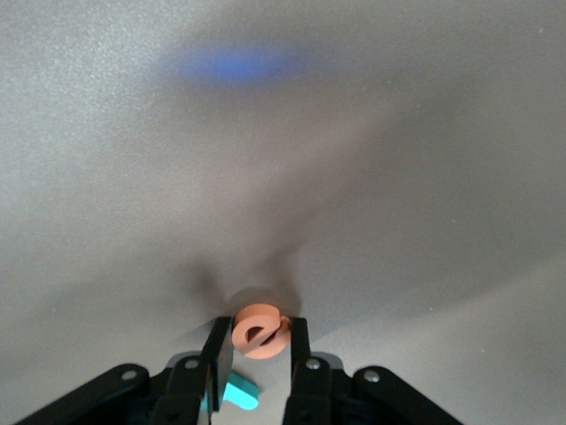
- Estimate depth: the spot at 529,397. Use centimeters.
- 19.9 cm
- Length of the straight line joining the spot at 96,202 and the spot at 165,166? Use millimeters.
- 30 mm
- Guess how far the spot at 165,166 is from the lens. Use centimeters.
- 12.7 cm
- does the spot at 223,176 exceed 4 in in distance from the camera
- yes
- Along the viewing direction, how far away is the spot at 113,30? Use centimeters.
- 10.9 cm
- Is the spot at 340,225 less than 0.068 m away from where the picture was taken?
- no
